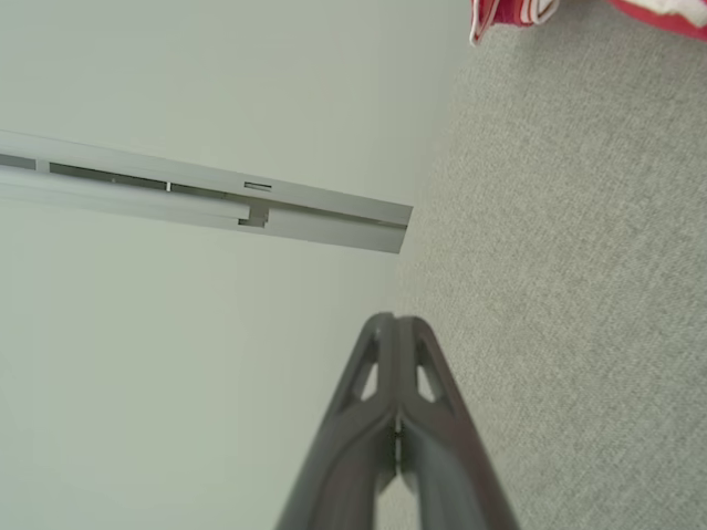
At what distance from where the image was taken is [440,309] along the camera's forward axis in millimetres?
314

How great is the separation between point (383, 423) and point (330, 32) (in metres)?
0.63

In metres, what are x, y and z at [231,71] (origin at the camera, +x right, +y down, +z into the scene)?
(-0.135, -0.218, 0.632)

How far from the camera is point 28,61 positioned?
1.943 ft

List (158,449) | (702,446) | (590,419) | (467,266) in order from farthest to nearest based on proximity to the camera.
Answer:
(158,449) > (467,266) > (590,419) > (702,446)

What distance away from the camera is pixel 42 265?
26.99 inches

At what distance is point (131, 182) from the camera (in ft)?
2.17

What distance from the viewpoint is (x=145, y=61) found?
611mm

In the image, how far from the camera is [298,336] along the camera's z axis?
2.647 feet

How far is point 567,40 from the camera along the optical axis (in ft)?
0.76

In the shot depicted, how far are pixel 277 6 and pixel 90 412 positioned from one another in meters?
0.60

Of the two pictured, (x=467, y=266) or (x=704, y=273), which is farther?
(x=467, y=266)

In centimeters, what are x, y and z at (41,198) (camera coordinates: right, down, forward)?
(-35.8, -7.6, 64.8)

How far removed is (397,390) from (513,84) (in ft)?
0.76

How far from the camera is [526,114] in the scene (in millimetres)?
255

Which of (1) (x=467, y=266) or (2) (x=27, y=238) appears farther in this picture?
(2) (x=27, y=238)

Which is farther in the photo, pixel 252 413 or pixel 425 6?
pixel 252 413

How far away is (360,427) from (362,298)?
0.73 m

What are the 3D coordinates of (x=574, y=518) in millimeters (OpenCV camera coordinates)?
(78, 89, 184)

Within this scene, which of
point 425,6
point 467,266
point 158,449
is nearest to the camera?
point 467,266

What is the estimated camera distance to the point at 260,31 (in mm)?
621

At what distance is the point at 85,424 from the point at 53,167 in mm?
381

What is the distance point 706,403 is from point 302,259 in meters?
0.64
